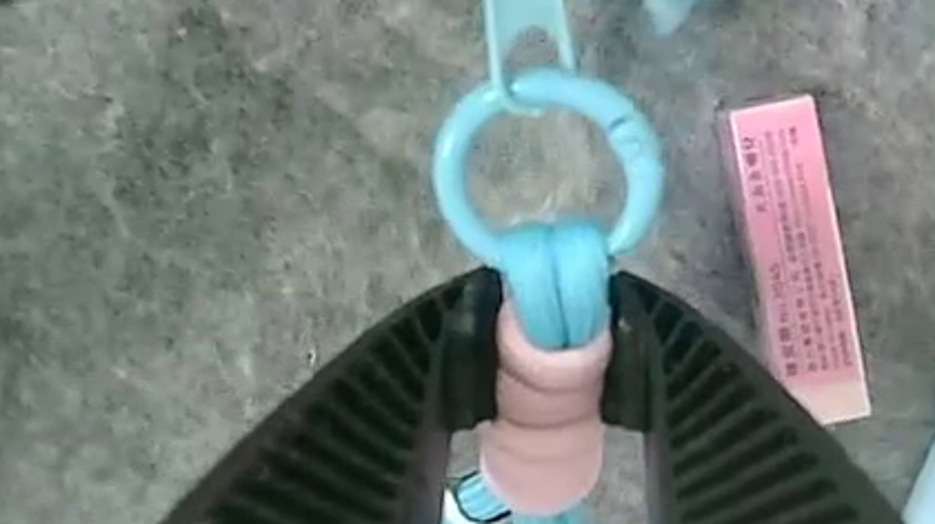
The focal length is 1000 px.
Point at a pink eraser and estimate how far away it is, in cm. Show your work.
Location: (782, 198)
Opposite edges: (752, 272), (842, 255)
Span in the image = sqrt((842 - 752)**2 + (272 - 255)**2) = 92 px
True span ~ 1.6 cm
Distance from the camera = focal length * true span / span in the image = 1000 * 1.6 / 92 = 17.4 cm
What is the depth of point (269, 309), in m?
0.19
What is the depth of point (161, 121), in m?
0.18
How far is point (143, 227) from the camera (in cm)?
18.6
